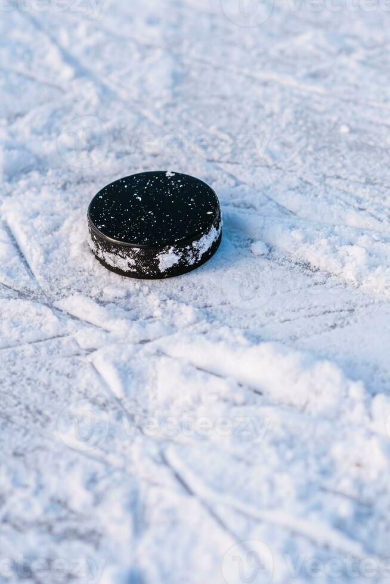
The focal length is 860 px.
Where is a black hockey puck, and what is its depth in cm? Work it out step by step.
Position in the image: (154, 224)
Edge pixels: (90, 230), (220, 219)
Size in pixels = √((220 − 90)² + (230 − 219)²) = 130 px
Physical size ≈ 7.6 cm
Depth = focal length × physical size / size in pixels = 860 × 7.6 / 130 = 50.3 cm
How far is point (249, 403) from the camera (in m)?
0.419
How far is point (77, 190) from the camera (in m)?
0.584
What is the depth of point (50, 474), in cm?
39.8
